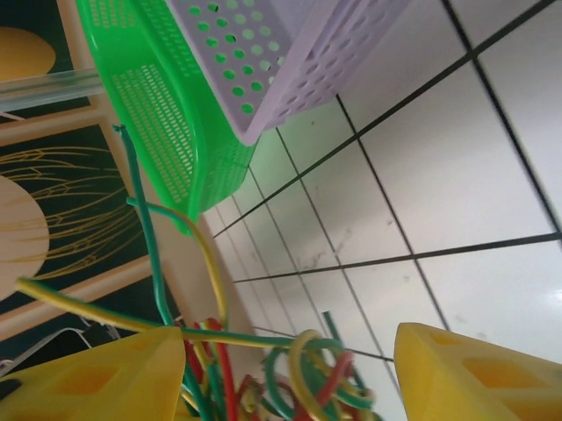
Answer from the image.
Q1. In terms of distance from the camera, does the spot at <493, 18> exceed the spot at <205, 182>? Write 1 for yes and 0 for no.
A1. 0

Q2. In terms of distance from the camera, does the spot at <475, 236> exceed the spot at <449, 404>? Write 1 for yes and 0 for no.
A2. 1

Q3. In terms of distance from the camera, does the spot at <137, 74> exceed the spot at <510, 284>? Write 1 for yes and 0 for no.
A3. 1

